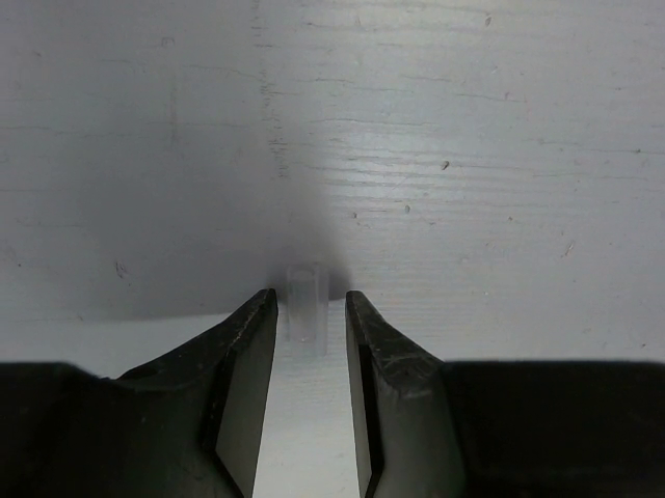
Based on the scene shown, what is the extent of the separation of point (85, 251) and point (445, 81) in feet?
0.404

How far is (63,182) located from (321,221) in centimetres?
7.8

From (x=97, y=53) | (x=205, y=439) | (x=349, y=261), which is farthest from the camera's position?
(x=349, y=261)

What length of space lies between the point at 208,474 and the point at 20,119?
10.2 cm

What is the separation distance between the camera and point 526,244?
15.7cm

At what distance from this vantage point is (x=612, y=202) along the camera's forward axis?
0.153 m

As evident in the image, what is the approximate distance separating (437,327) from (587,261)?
0.220ft

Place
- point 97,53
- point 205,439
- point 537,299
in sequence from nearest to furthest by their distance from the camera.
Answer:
point 205,439 → point 97,53 → point 537,299

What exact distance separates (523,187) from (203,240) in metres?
0.112

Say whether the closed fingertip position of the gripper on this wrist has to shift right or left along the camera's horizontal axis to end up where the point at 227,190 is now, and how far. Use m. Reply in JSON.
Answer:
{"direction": "left", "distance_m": 0.025}

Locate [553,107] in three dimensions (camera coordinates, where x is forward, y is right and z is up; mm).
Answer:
(129, 73, 47)

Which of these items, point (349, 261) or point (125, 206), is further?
point (349, 261)

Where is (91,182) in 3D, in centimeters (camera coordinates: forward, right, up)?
(11.8, -6.8, 2.1)

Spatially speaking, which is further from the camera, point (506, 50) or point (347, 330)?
point (347, 330)

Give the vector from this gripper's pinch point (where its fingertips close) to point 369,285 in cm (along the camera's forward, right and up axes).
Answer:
(0.6, 2.2, 0.4)

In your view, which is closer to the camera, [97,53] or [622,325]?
[97,53]

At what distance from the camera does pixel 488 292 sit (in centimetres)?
16.7

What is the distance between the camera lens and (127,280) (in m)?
0.137

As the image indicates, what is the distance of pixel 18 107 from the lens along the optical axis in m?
0.105

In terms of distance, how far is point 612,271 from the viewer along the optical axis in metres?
0.173

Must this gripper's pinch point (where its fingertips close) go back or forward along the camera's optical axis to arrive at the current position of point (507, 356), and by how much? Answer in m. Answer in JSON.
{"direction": "forward", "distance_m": 0.042}

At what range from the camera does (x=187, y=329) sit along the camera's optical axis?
6.00 inches

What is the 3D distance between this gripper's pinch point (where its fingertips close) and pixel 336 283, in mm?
11

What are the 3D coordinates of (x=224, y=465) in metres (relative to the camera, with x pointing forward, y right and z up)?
(0.078, -0.019, -0.041)

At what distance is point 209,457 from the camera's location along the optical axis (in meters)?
0.069

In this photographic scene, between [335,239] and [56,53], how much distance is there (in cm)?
9.3

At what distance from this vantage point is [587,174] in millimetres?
145
